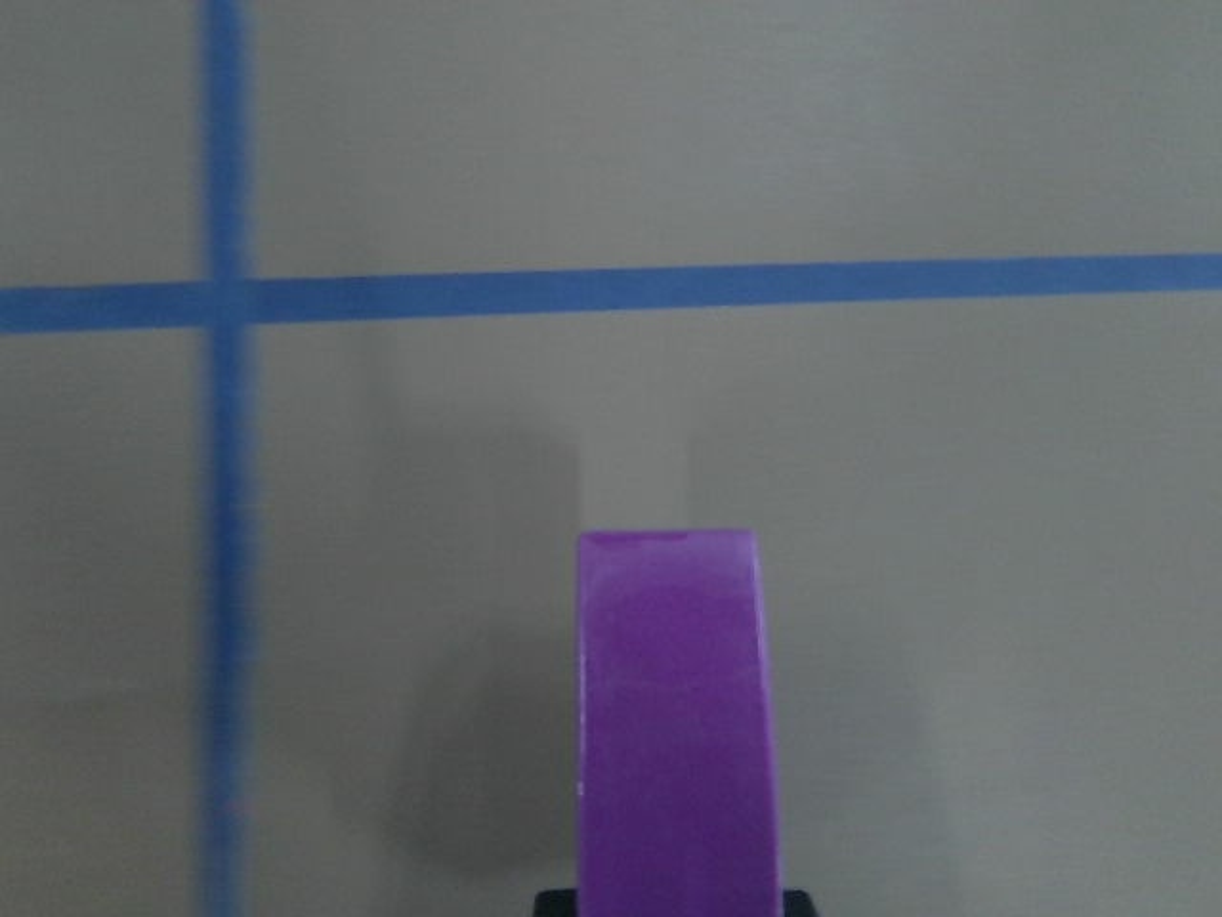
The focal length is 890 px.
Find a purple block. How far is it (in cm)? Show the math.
Position in the image: (676, 791)
Edge pixels: (581, 724), (770, 724)
Size in pixels = 770 - 581 = 189 px
Actual size ≈ 3.0 cm
Depth = focal length · actual size / size in pixels = 890 · 3.0 / 189 = 14.1 cm
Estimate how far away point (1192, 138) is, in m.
0.242
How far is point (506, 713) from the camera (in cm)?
20.8
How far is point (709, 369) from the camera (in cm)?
21.8
